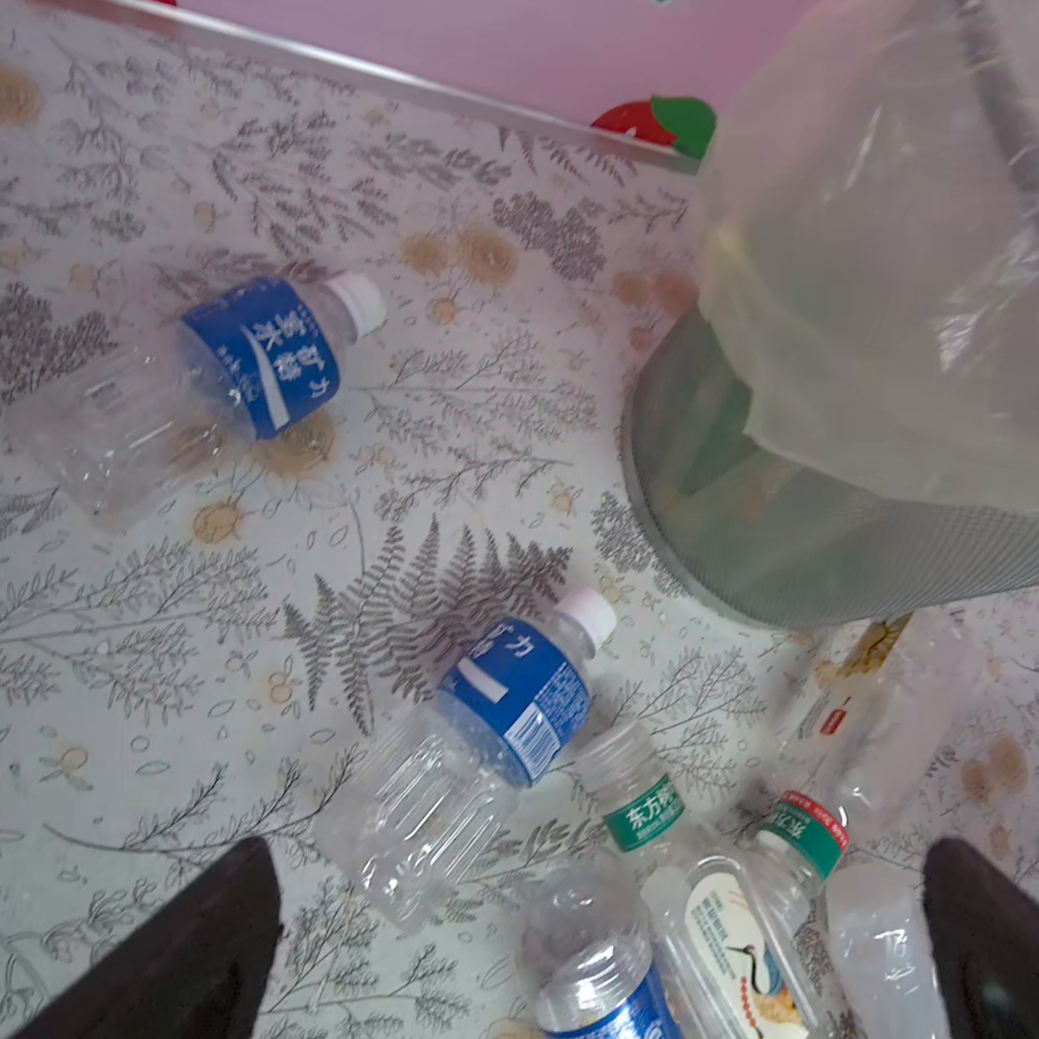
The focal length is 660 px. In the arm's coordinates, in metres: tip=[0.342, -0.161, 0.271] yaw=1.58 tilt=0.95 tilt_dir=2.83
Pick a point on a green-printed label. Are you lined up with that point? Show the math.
Green-printed label: at (637, 822)
Going straight down, the gripper lands at: (372, 834)
Gap right in the image ≈ 0.118 m
Gap up in the image ≈ 0.003 m
Image right, in the arm's axes = (cos(yaw), sin(yaw)) = (cos(1.58), sin(1.58)) = (-0.009, 1.000)
Image up, in the arm's axes = (-sin(yaw), cos(yaw)) = (-1.000, -0.009)
Move = gap right × image right + gap up × image up = 0.118 × (-0.009, 1.000) + 0.003 × (-1.000, -0.009) = (-0.004, 0.118) m
Goal = tip + move = (0.342, -0.161) + (-0.004, 0.118) = (0.338, -0.043) m
Length of the move = √((-0.004)² + 0.118²) = 0.118 m
Lined up (within 0.02 m)? 0.118 ≥ 0.02, so no
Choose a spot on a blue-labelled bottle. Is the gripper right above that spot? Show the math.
Blue-labelled bottle: at (214, 380)
Going straight down, the gripper lands at: (372, 834)
Gap right in the image ≈ -0.095 m
Gap up in the image ≈ 0.171 m
Image right, in the arm's axes = (cos(yaw), sin(yaw)) = (cos(1.58), sin(1.58)) = (-0.009, 1.000)
Image up, in the arm's axes = (-sin(yaw), cos(yaw)) = (-1.000, -0.009)
Move = gap right × image right + gap up × image up = -0.095 × (-0.009, 1.000) + 0.171 × (-1.000, -0.009) = (-0.170, -0.097) m
Goal = tip + move = (0.342, -0.161) + (-0.170, -0.097) = (0.172, -0.258) m
Length of the move = √((-0.170)² + (-0.097)²) = 0.196 m
Lined up (within 0.02 m)? 0.196 ≥ 0.02, so no
